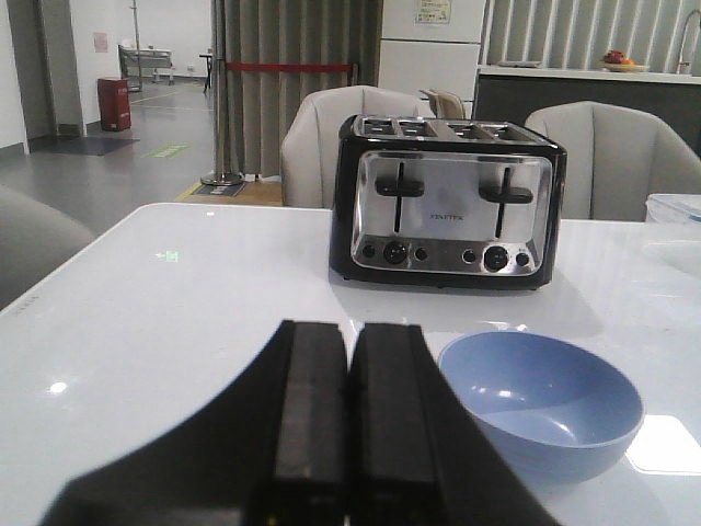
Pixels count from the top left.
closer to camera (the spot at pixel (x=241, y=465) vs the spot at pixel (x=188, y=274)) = spot at pixel (x=241, y=465)
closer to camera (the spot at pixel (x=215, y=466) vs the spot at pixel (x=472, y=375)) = spot at pixel (x=215, y=466)
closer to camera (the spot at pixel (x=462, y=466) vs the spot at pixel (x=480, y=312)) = spot at pixel (x=462, y=466)
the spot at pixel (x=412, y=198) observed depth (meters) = 0.61
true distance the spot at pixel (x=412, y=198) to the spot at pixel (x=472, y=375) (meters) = 0.24
